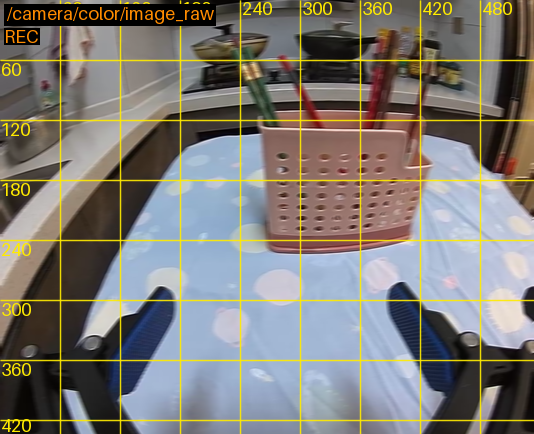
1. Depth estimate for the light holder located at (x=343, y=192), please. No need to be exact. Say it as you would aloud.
Two hundred fifty-two millimetres.
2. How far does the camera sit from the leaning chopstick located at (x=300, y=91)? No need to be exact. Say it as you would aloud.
Two hundred fifty millimetres.
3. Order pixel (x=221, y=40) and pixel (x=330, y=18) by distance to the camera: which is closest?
Pixel (x=221, y=40).
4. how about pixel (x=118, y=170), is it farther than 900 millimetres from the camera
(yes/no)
No.
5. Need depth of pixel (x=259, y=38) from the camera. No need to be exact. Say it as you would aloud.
Eight hundred forty-three millimetres.
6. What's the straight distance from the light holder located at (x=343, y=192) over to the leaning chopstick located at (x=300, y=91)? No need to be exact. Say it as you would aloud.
One hundred fourteen millimetres.
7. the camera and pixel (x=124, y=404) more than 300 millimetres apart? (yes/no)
No.
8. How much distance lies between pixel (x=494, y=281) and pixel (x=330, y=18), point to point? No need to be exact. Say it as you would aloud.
One thousand three hundred thirty-nine millimetres.
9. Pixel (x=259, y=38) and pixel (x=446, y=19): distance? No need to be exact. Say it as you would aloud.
One thousand fifty-three millimetres.
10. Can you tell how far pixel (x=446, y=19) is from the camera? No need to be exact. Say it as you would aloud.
Eight hundred forty-eight millimetres.
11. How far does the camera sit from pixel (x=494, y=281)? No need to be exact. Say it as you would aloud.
Two hundred twenty-five millimetres.
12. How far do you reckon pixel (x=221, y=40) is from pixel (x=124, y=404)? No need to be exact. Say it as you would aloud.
One thousand sixty-four millimetres.
